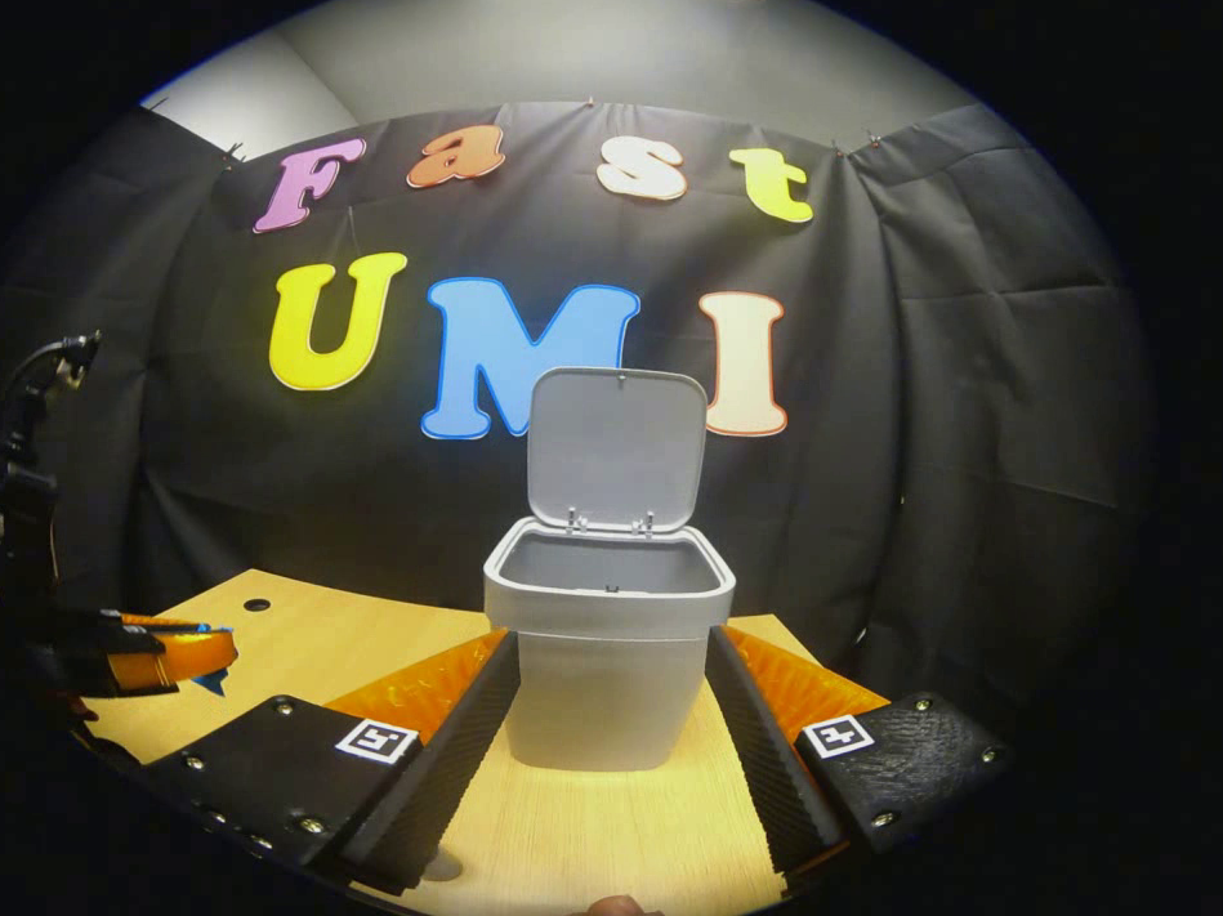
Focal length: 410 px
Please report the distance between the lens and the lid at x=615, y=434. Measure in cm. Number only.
44.2

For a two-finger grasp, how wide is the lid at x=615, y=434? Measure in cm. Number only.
19.3

